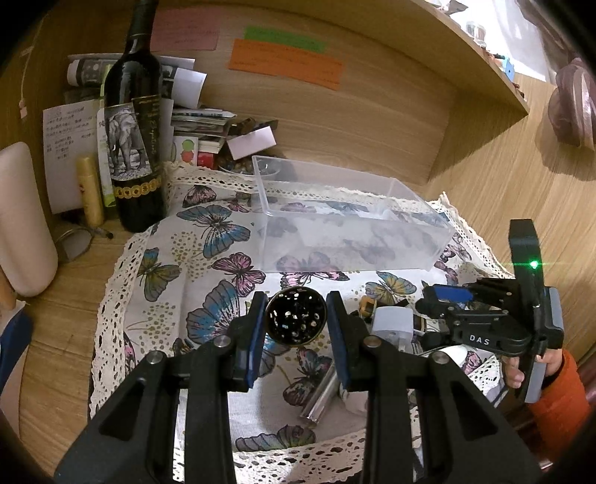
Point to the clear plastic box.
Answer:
(346, 231)

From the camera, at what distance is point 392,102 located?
0.396 metres

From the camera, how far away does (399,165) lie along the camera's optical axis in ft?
1.634

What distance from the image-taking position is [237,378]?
62 mm

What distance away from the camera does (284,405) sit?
13.0 centimetres

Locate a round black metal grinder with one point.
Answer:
(296, 321)

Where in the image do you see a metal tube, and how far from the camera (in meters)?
(320, 391), 0.141 meters

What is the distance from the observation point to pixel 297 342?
0.108 m

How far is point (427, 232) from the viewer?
25.0cm

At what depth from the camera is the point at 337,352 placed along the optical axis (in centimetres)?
8.2

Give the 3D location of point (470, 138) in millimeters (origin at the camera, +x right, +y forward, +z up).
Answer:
(404, 385, 240)

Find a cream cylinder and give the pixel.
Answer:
(22, 223)

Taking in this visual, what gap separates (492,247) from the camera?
35.2 cm

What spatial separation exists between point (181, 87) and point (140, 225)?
181mm

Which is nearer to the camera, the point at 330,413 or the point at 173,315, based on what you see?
the point at 330,413

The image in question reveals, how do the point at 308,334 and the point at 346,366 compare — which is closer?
the point at 346,366

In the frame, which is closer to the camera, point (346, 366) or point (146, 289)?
point (346, 366)

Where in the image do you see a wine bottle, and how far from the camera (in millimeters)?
(134,142), 177 millimeters

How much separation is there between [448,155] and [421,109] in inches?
5.45

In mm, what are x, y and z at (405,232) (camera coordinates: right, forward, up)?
(123, 242, 9)

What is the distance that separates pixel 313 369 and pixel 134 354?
140 mm

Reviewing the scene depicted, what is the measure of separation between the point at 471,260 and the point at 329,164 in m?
0.367

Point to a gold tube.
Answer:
[89,190]
